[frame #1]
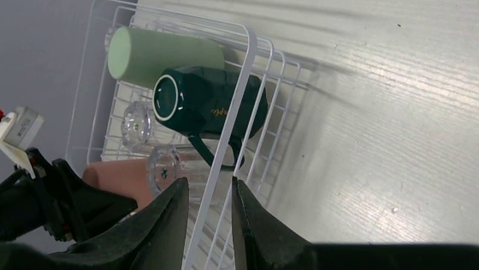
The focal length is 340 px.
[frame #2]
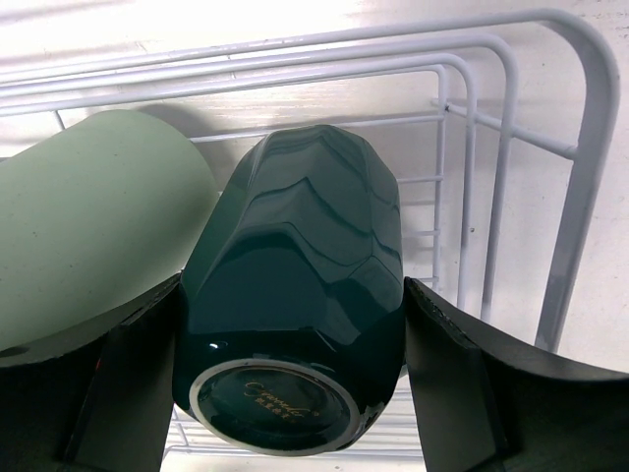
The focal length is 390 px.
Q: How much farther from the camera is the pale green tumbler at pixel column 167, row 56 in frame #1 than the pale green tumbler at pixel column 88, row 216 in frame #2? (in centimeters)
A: 26.8 centimetres.
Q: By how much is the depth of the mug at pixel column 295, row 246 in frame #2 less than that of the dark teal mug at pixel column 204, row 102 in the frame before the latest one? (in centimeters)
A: 22.9 centimetres.
